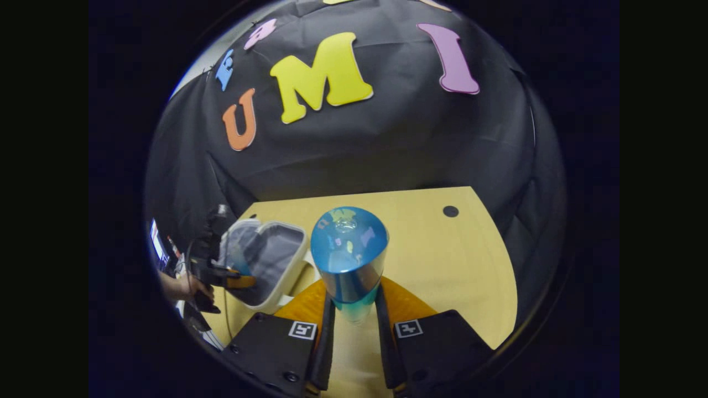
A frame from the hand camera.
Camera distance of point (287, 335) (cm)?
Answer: 6 centimeters
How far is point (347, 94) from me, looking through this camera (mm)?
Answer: 483 millimeters
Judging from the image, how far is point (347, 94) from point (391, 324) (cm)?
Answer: 67 centimeters
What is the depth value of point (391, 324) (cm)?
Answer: 8 centimeters
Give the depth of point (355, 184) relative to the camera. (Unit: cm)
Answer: 75 centimeters
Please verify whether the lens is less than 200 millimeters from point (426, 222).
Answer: nope
